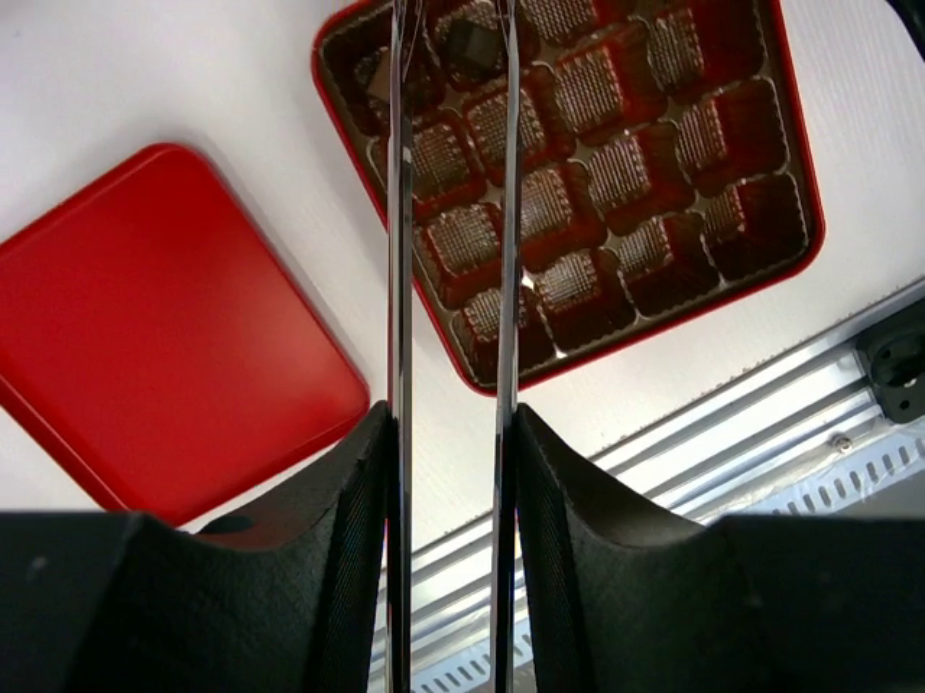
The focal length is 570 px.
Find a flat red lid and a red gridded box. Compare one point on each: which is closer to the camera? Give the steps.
Flat red lid: at (159, 332), depth ≈ 31.8 cm
Red gridded box: at (812, 188), depth ≈ 25.0 cm
Comparison: 25.0 < 31.8
Answer: red gridded box
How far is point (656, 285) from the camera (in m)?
0.294
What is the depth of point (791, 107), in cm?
24.1
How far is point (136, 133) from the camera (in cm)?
28.3
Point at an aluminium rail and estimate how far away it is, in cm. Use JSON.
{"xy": [752, 419], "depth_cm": 35.6}
